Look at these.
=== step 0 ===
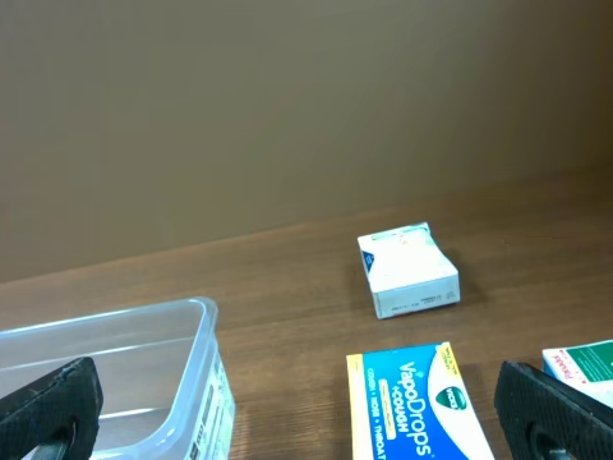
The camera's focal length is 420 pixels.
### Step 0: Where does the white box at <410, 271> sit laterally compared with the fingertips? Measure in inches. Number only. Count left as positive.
-3.7

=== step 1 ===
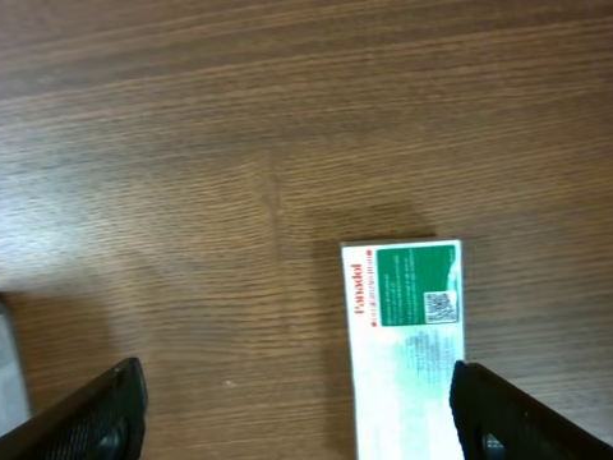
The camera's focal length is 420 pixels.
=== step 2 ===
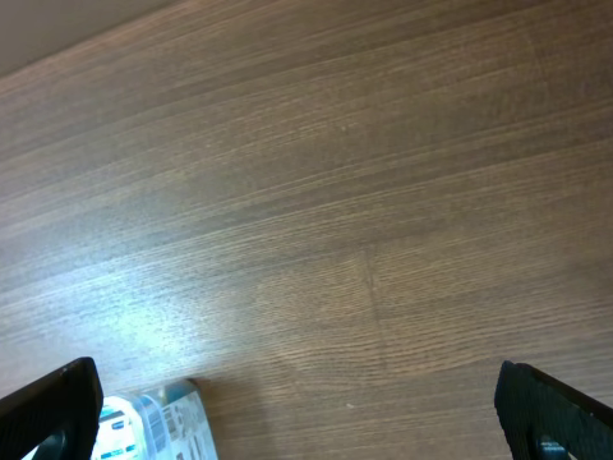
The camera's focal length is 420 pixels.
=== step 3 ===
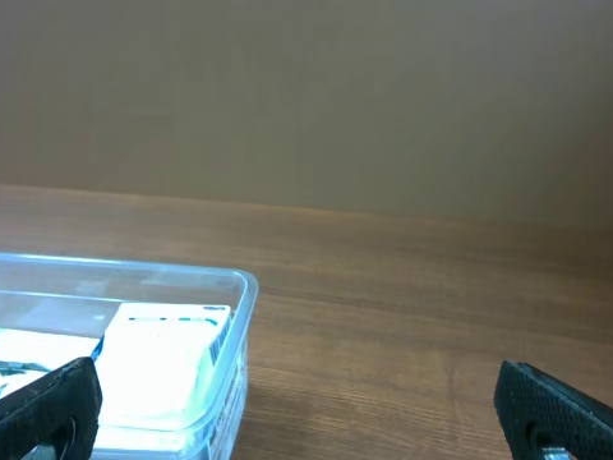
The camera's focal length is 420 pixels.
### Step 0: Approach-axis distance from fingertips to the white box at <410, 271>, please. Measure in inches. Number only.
10.7

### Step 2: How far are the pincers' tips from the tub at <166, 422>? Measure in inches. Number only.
9.2

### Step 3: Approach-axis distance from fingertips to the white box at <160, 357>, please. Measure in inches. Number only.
4.7

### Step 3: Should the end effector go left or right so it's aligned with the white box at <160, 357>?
left

